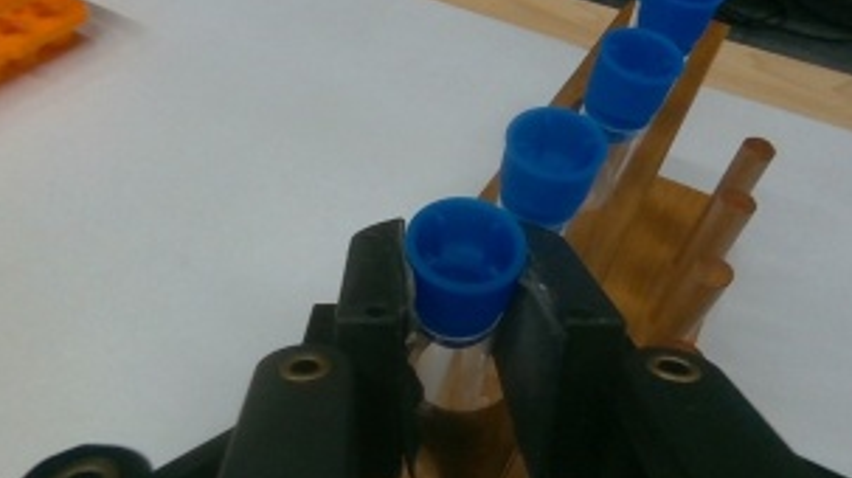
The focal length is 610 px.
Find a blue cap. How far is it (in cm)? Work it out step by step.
Pixel: (465, 240)
Endpoints: (465, 198), (465, 344)
Size in pixels = 344 − 198 = 146 px
Physical size ≈ 2.2 cm
Depth = focal length × physical size / size in pixels = 610 × 2.2 / 146 = 9.2 cm
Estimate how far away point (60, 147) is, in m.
0.290
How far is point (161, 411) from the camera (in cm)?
20.1
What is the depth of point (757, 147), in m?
0.183
